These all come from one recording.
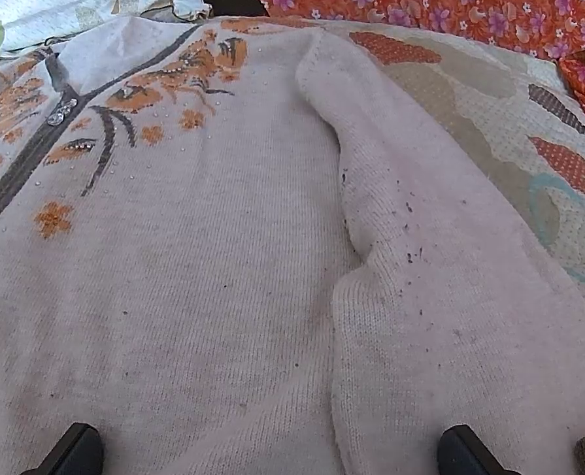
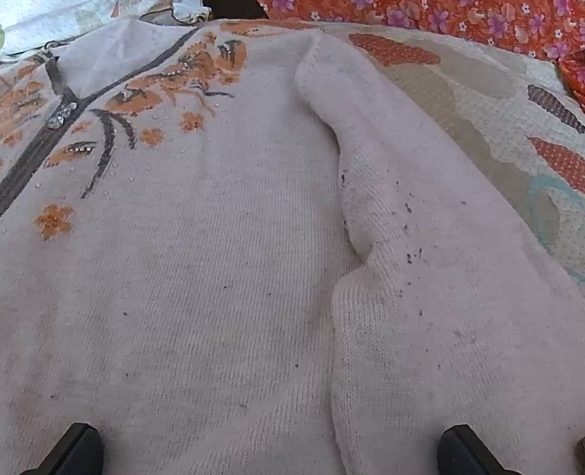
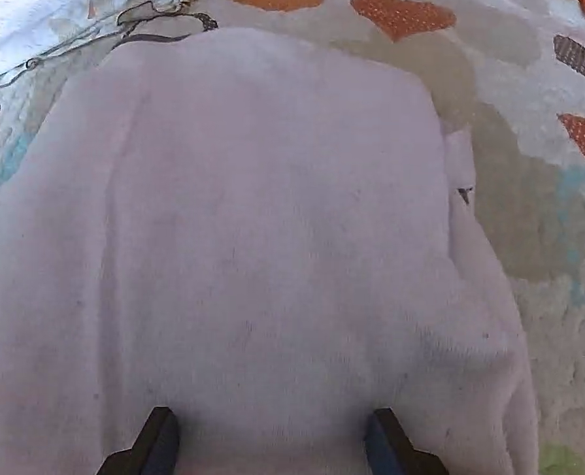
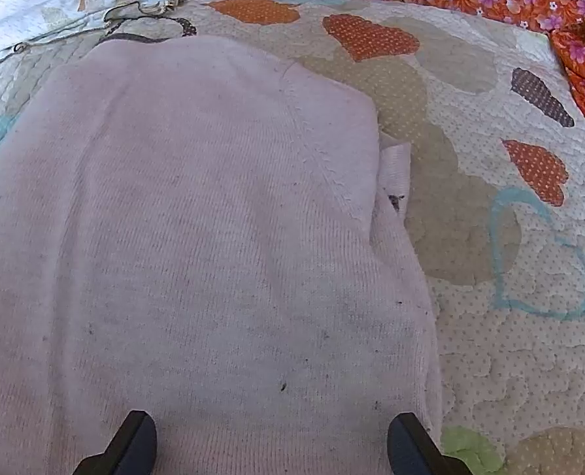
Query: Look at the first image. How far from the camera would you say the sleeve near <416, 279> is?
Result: 0.122 metres.
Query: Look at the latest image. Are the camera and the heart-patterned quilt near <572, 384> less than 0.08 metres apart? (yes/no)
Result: No.
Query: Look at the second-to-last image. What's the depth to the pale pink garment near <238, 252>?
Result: 0.128 metres.
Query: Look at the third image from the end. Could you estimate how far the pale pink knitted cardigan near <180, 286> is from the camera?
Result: 0.122 metres.
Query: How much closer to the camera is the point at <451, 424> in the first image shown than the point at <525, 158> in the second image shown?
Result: 0.149 metres.
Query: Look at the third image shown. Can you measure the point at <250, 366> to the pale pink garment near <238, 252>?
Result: 0.037 metres.
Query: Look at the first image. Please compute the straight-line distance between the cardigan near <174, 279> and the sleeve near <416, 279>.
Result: 0.076 metres.
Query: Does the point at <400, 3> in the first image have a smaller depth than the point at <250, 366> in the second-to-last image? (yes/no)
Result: No.
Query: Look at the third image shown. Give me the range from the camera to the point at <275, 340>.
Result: 0.112 metres.
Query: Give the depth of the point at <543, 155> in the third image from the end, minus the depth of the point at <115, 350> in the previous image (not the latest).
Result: 0.141 metres.
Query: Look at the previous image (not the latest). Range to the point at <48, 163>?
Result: 0.152 metres.
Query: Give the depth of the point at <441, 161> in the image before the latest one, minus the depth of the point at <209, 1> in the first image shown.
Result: -0.265 metres.
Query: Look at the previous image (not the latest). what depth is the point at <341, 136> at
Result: 0.167 metres.
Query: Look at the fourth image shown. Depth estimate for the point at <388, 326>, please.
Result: 0.131 metres.
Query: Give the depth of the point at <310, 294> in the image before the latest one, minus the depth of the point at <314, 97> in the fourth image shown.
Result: -0.110 metres.
